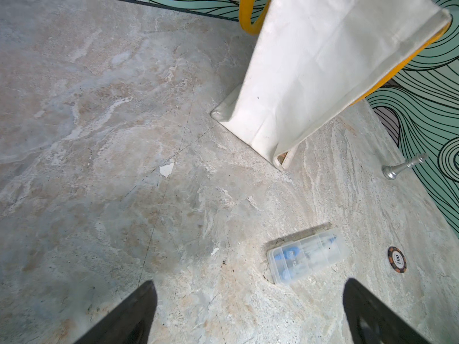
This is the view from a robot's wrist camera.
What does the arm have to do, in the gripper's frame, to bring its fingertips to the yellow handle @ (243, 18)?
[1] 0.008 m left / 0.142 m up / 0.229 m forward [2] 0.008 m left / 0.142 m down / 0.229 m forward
[1]
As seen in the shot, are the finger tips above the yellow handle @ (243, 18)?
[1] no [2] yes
[1]
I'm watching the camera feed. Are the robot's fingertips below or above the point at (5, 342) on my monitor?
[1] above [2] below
[1]
